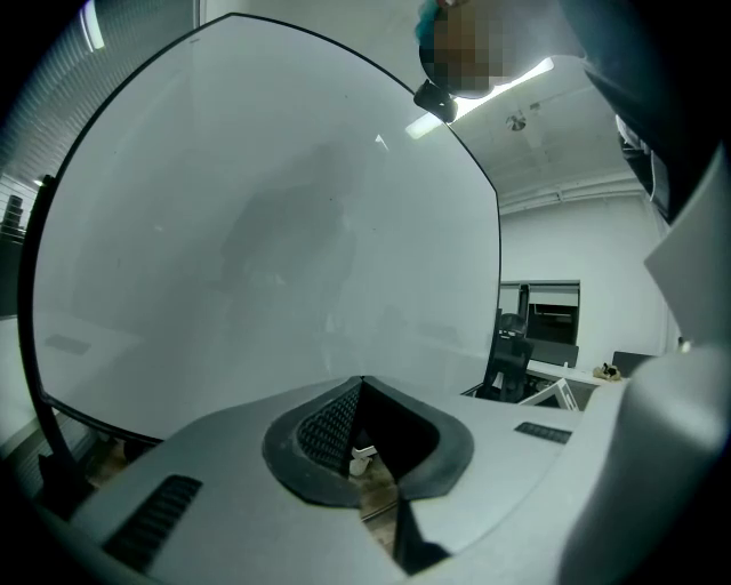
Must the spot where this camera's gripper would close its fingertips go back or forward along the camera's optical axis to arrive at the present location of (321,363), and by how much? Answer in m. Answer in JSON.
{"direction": "forward", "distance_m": 0.098}

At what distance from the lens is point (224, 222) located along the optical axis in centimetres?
14.6

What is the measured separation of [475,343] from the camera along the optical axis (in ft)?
1.53

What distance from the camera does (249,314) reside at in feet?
0.54

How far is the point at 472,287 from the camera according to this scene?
0.43 m

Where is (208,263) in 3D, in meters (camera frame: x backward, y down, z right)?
(-0.140, -0.030, -0.160)

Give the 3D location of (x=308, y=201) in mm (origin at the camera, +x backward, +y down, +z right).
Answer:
(-195, -113, -69)

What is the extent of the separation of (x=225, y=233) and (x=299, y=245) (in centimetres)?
8.3

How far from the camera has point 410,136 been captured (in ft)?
0.97

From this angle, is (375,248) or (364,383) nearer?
(364,383)

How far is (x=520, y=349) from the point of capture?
3.898 feet

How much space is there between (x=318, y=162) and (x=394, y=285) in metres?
0.21

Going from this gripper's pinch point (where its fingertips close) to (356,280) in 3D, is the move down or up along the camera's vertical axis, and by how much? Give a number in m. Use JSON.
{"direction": "up", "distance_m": 0.069}

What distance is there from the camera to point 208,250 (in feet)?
0.46

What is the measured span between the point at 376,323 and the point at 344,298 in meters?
0.07

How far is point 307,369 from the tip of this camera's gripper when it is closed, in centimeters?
12.6

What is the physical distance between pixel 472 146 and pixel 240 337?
2.67 metres

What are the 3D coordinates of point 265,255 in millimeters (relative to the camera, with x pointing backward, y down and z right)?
(-172, -40, -108)

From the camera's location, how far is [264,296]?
0.567 ft

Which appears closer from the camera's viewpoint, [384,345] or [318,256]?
[318,256]

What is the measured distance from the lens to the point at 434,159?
0.34m

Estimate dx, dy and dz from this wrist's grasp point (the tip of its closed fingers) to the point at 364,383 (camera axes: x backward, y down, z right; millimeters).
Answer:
(14, 1, -8)

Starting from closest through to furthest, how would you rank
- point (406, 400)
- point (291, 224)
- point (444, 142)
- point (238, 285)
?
point (406, 400), point (238, 285), point (291, 224), point (444, 142)

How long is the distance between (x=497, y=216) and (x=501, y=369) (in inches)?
58.07

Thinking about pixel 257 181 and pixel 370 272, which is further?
pixel 370 272

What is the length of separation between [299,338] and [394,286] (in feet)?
0.53

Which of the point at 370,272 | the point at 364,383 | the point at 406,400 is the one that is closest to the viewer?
the point at 406,400
